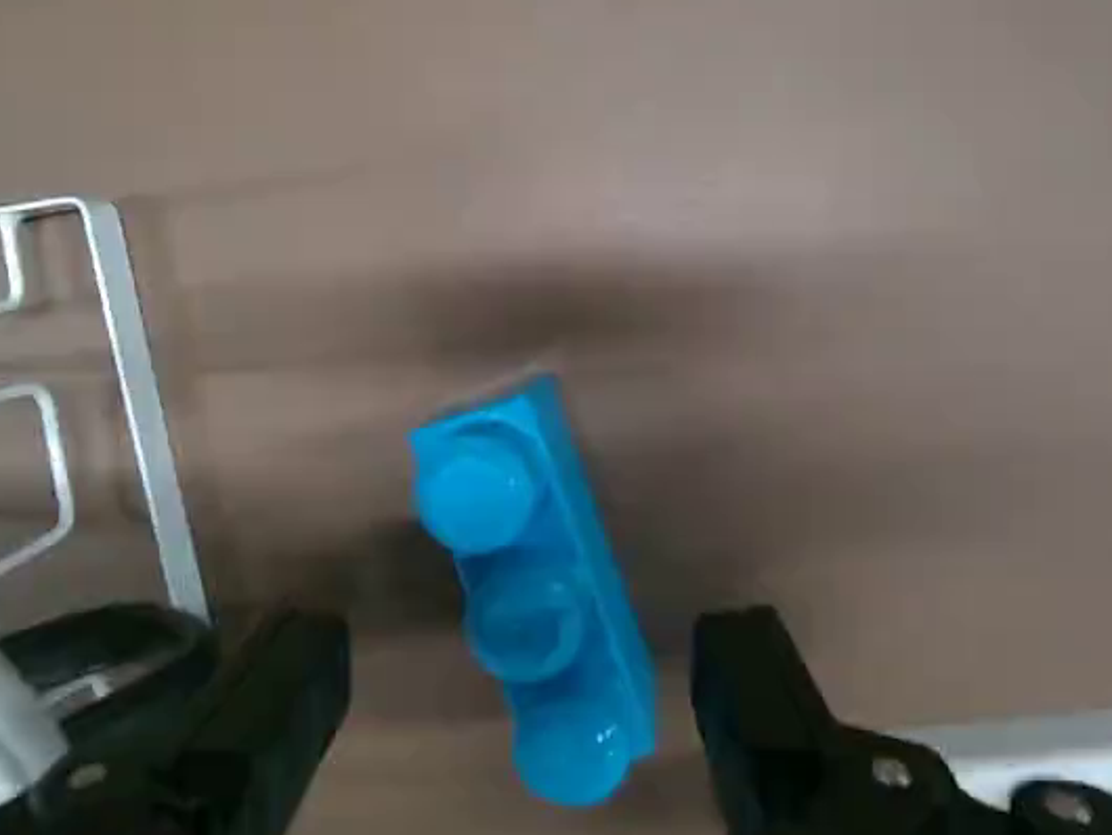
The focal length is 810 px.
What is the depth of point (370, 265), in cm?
22.5
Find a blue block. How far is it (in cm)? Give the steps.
Location: (502, 487)
Endpoints: (473, 408), (606, 795)
Span in the image = sqrt((606 - 473)^2 + (795 - 408)^2) = 409 px
Physical span: about 9.3 cm
Distance = focal length * physical span / span in the image = 810 * 9.3 / 409 = 18.4 cm
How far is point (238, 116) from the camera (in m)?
0.223
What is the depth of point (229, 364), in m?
0.232
